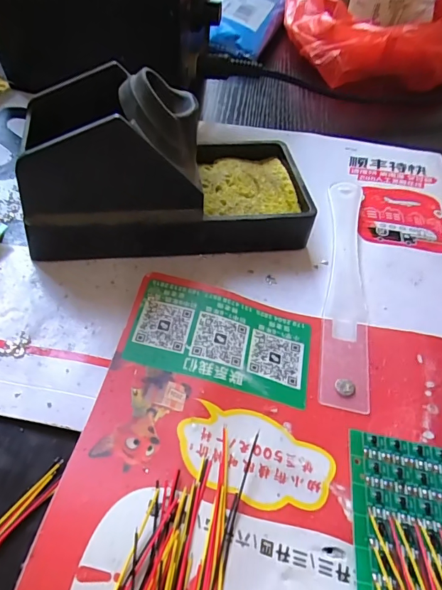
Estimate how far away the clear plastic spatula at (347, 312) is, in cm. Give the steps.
Edge pixels: (344, 182), (344, 409)
Actual size ≈ 12.0 cm
Size in pixels = 409 - 182 = 227 px
Focal length ≈ 400 px
Depth = focal length · actual size / size in pixels = 400 · 12.0 / 227 = 21.1 cm
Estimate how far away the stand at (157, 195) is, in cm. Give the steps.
Edge pixels: (15, 180), (296, 167)
Actual size ≈ 14.8 cm
Size in pixels = √((296 - 15)² + (180 - 167)²) = 281 px
Depth = focal length · actual size / size in pixels = 400 · 14.8 / 281 = 21.1 cm
